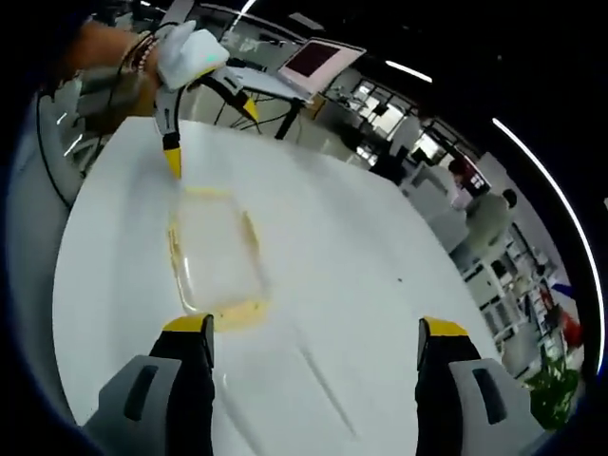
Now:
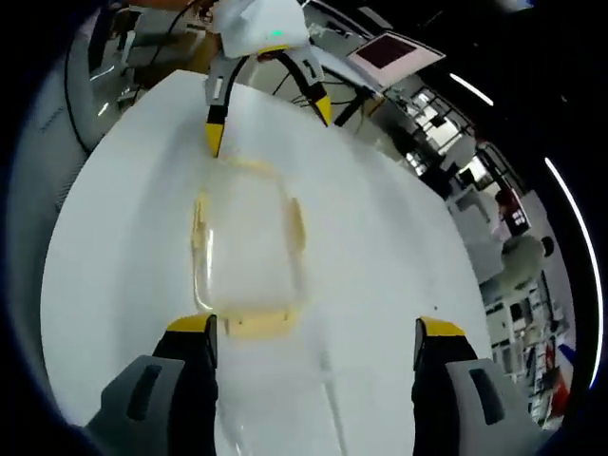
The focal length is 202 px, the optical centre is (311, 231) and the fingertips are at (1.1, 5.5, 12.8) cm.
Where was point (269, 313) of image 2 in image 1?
[242, 305]
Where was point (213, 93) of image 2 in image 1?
[164, 125]
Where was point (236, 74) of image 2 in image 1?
[178, 105]
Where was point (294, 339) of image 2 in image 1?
[269, 325]
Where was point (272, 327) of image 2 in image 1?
[246, 316]
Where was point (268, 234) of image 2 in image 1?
[230, 243]
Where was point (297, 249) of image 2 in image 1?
[254, 251]
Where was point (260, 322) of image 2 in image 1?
[236, 313]
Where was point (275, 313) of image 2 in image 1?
[246, 304]
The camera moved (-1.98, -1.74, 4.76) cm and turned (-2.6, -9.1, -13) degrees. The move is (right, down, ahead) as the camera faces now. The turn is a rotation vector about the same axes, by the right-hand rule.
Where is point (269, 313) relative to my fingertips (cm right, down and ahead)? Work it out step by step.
In image 1: (242, 305)
Lens distortion: small
Without the rotation = (242, 305) rotated by (2.6, 9.1, 13) degrees = (264, 279)
Parallax in y = 279 − 313 = -34 px
Pixels from centre = 279 − 231 = 48 px
Depth = (focal length × move down − pixels from centre × move ahead) ÷ parallax = (202 × (-1.74) − 48 × 4.76) ÷ (-34) = (-351.48 − 228.48) ÷ (-34) = -579.96 ÷ (-34) = 17.1 cm
Right of the camera ≈ -3.9 cm
Down from the camera ≈ 7.6 cm
From the fingertips = (right, down, depth) − fingertips = (-3.9, 7.6, 17.1) − (1.1, 5.5, 12.8) = (-5.0, 2.1, 4.3) cm
If I closed now, would that point be between the fingertips? no
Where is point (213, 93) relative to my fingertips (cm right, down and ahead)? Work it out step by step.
In image 1: (164, 125)
Lens distortion: too large to triangulate
Depth by eye ≈ 15.8 cm
Right of the camera ≈ -10.5 cm
Down from the camera ≈ -14.6 cm
From the fingertips = (right, down, depth) − fingertips = (-10.5, -14.6, 15.8) − (1.1, 5.5, 12.8) = (-11.6, -20.1, 3.0) cm
If I closed now, would that point be between the fingertips? no
